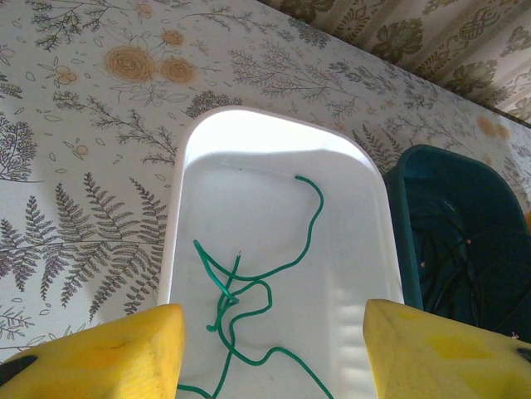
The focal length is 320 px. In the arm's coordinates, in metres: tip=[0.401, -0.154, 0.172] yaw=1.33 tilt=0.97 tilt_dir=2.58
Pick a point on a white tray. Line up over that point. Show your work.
White tray: pixel (265, 150)
Going straight down, the gripper lands at: (180, 338)
Gap right in the picture ~ 0.048 m
Gap up in the picture ~ 0.144 m
Picture right, in the arm's axes = (cos(yaw), sin(yaw)) = (cos(1.33), sin(1.33)) = (0.238, 0.971)
Picture up, in the arm's axes = (-sin(yaw), cos(yaw)) = (-0.971, 0.238)
Move = gap right * picture right + gap up * picture up = 0.048 * (0.238, 0.971) + 0.144 * (-0.971, 0.238) = (-0.128, 0.081) m
Target = tip + move = (0.401, -0.154) + (-0.128, 0.081) = (0.273, -0.073) m
Length of the move = sqrt((-0.128)**2 + 0.081**2) = 0.151 m
Lined up already (within 0.02 m)? 0.151 >= 0.02, so no
